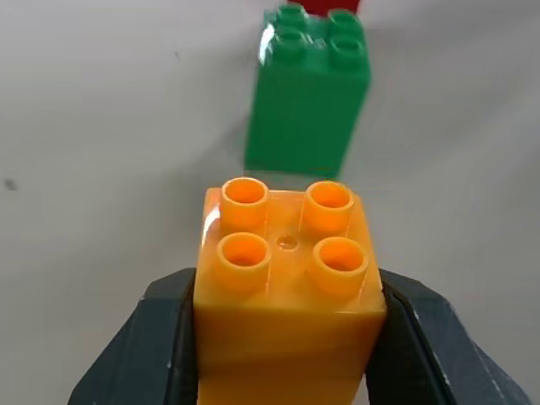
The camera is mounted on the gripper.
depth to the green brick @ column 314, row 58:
0.149 metres.
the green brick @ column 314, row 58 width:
0.033 metres.
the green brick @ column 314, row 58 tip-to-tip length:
0.050 metres.
